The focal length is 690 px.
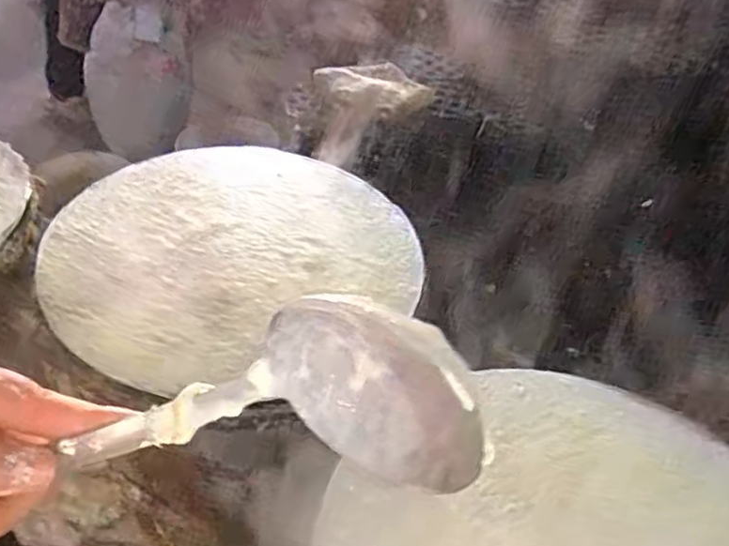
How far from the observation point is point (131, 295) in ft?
2.131

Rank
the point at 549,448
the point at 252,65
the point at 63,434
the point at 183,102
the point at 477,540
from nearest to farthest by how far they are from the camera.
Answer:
the point at 63,434 → the point at 477,540 → the point at 549,448 → the point at 252,65 → the point at 183,102

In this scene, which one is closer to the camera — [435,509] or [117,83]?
[435,509]

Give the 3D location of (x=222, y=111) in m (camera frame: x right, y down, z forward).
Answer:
(-0.482, -0.547, 2.277)

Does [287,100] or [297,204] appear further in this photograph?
[287,100]

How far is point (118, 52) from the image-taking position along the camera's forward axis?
219.2 cm

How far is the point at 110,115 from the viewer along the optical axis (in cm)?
240.0

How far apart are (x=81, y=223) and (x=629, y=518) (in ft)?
1.934

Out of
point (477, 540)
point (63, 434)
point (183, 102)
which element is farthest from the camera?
point (183, 102)

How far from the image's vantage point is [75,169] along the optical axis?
1.785 metres

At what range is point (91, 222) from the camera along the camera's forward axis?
0.723m

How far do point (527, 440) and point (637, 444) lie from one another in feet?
0.308

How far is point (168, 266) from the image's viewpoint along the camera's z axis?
0.682 m

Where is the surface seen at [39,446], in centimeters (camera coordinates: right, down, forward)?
(-13.5, 7.2, 27.4)

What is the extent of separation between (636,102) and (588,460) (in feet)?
1.960

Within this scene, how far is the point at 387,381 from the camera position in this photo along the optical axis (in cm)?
29.4

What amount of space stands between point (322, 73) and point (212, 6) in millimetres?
933

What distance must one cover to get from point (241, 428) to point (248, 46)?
162.3 cm

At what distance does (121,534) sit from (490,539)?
1.901ft

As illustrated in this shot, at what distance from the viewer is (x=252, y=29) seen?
1892 millimetres

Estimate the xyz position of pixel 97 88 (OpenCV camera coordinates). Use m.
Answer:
(-0.940, -0.649, 2.334)

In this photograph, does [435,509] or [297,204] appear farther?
[297,204]

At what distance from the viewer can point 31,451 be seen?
27.1 centimetres
